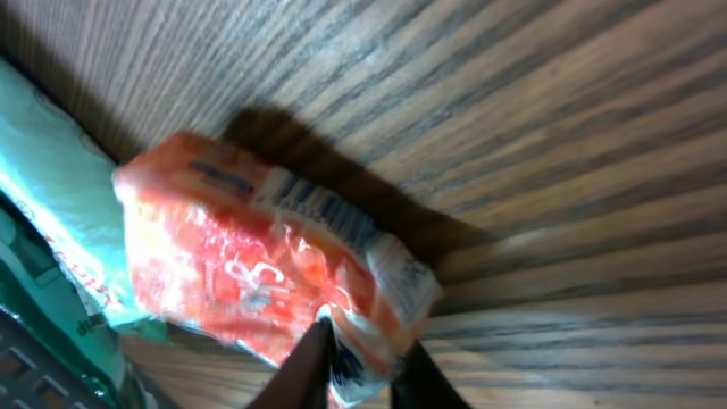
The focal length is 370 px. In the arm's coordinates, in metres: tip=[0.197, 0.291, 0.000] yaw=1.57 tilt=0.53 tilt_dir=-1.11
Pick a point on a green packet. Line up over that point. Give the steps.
Green packet: pixel (39, 295)
Where the gripper would land: (381, 301)
Error right in the image: about -0.110 m
Error up in the image: about -0.017 m
Image right, in the arm's axes = (cos(yaw), sin(yaw)) = (cos(1.57), sin(1.57)) = (0.001, 1.000)
Image up, in the arm's axes = (-sin(yaw), cos(yaw)) = (-1.000, 0.001)
Move = error right * image right + error up * image up = -0.110 * (0.001, 1.000) + (-0.017) * (-1.000, 0.001) = (0.017, -0.110) m
Target = tip + move = (0.197, 0.291) + (0.017, -0.110) = (0.214, 0.181) m
Length of the move = sqrt(0.017^2 + (-0.110)^2) = 0.111 m
Lined up before moving (within 0.02 m)? 0.111 >= 0.02, so no
